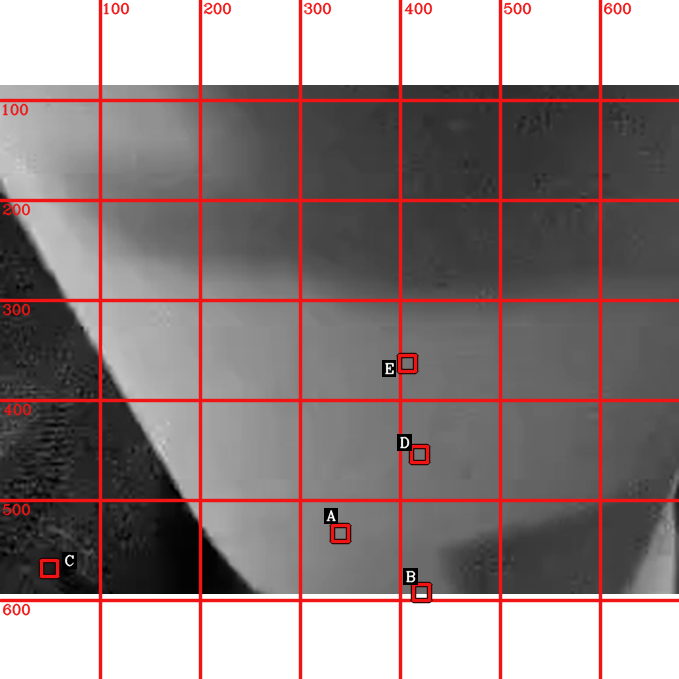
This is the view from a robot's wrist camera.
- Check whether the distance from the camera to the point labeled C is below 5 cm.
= no
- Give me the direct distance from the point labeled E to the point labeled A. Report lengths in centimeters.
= 1.8
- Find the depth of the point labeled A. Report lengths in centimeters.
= 6.7
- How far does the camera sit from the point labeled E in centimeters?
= 5.4
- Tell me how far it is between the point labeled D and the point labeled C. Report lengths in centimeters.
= 2.8
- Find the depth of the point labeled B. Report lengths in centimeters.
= 7.2
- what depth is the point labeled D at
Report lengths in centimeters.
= 6.0
